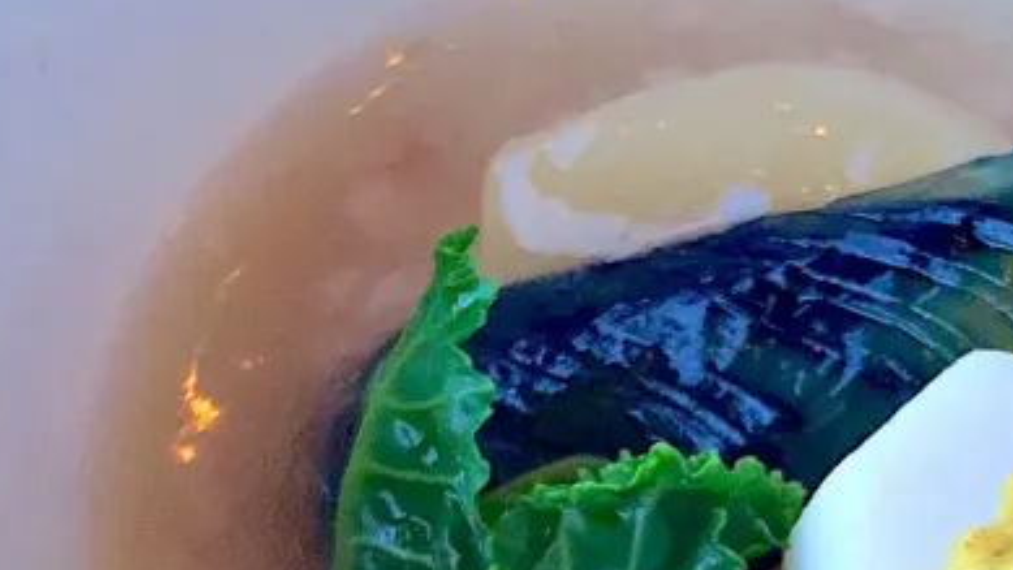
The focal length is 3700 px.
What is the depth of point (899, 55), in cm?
26.9
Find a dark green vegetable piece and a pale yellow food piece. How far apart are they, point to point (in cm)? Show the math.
Dark green vegetable piece: pixel (785, 324), depth ≈ 24.0 cm
Pale yellow food piece: pixel (712, 160), depth ≈ 25.7 cm
Difference across the image ≈ 1.4 cm
Depth difference = 25.7 - 24.0 = 1.7 cm
Distance = sqrt(difference across the image^2 + depth difference^2) = sqrt(1.4^2 + 1.7^2) = 2.2 cm
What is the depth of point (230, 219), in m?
0.258
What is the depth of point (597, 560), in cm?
21.9
